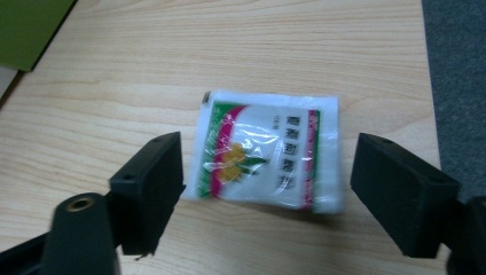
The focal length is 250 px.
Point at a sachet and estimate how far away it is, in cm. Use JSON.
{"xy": [269, 151], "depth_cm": 13.2}
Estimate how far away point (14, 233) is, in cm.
15.2
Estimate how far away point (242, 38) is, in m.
0.184
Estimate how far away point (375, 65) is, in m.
0.154
